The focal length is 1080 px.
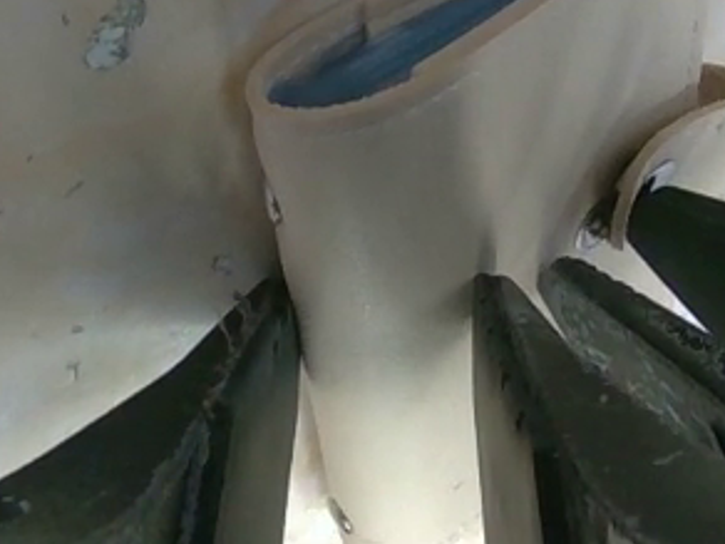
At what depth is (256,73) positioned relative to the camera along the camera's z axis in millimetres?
122

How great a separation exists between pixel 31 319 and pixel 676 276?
91mm

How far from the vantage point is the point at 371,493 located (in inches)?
6.71

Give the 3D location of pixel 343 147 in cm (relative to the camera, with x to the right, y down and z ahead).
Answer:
(-0.2, -1.4, 11.7)

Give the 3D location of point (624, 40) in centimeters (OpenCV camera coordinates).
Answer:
(3.4, -3.0, 13.8)

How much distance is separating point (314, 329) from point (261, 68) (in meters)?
0.04

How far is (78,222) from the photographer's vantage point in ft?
0.40

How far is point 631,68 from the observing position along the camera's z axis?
14.4 centimetres

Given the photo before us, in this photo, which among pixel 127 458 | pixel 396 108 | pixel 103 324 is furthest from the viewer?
pixel 103 324

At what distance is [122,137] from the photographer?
0.12 meters

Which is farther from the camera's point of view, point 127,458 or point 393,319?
point 393,319

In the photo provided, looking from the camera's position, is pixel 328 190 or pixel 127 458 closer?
pixel 127 458

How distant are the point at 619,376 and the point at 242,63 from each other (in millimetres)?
66

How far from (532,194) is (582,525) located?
7.4 cm

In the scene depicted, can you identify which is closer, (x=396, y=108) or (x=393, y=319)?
(x=396, y=108)

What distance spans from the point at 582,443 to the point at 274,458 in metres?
0.04

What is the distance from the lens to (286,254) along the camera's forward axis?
0.14m

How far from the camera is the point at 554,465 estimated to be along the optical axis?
3.39 inches

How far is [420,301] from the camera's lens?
0.14 metres

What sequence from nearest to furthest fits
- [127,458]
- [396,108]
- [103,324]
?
[127,458] → [396,108] → [103,324]

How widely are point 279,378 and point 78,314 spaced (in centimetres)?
2.6

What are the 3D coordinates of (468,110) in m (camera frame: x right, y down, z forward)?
(0.012, -0.019, 0.121)

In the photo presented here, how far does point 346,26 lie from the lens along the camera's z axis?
12.7 cm
